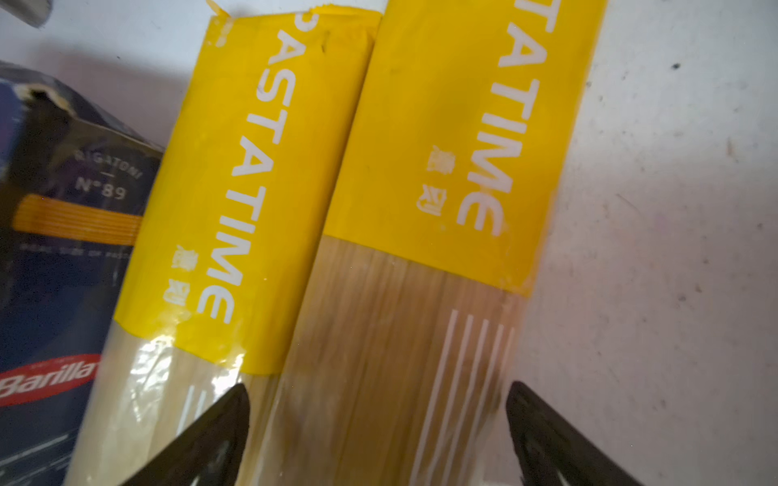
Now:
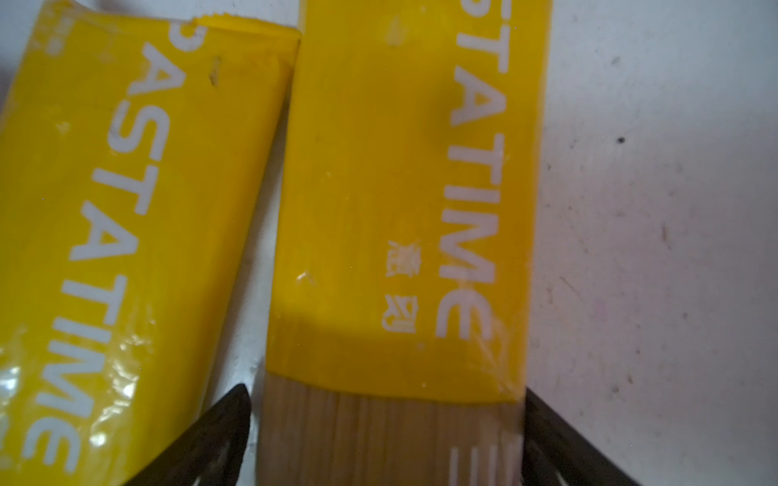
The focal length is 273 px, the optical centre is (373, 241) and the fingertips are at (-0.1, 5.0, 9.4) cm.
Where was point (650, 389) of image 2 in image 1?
[722, 298]
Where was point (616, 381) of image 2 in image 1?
[683, 290]
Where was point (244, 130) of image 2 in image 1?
[342, 84]
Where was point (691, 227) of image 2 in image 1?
[762, 139]
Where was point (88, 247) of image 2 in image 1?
[243, 167]
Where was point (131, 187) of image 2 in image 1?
[270, 125]
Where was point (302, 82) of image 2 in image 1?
[382, 43]
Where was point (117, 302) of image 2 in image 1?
[259, 204]
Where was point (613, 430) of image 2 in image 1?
[681, 337]
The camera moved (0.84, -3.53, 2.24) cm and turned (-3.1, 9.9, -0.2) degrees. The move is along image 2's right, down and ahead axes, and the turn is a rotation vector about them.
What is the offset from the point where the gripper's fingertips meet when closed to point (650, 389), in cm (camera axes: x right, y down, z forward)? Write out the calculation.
Match in image 1: (722, 298)
Lens distortion: small
With the camera's turn undone = (722, 298) rotated by (3.1, -9.9, 0.2) degrees = (617, 275)
Shift in y = 275 - 389 = -114 px
Pixels from centre = 275 - 241 = 34 px
Depth = (focal length · move down - pixels from centre · move ahead) / shift = (273 · (-3.53) - 34 · 2.24) / (-114) = (-963.69 - 76.16) / (-114) = -1039.85 / (-114) = 9.1 cm
Right of the camera ≈ 9.3 cm
Down from the camera ≈ 4.6 cm
Offset = (right, down, depth) - fingertips = (9.3, 4.6, 9.1) - (-0.1, 5.0, 9.4) = (9.4, -0.4, -0.3) cm
Would the fingertips close on that exact spot? no
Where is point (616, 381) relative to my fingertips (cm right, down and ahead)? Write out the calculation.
Match in image 1: (683, 290)
Lens distortion: small
With the camera's turn undone = (683, 290) rotated by (3.1, -9.9, 0.2) degrees = (590, 269)
Shift in y = 269 - 381 = -112 px
Pixels from centre = 269 - 241 = 28 px
Depth = (focal length · move down - pixels from centre · move ahead) / shift = (273 · (-3.53) - 28 · 2.24) / (-112) = (-963.69 - 62.72) / (-112) = -1026.41 / (-112) = 9.2 cm
Right of the camera ≈ 8.3 cm
Down from the camera ≈ 4.4 cm
Offset = (right, down, depth) - fingertips = (8.3, 4.4, 9.2) - (-0.1, 5.0, 9.4) = (8.4, -0.6, -0.2) cm
Would the fingertips close on that exact spot? no
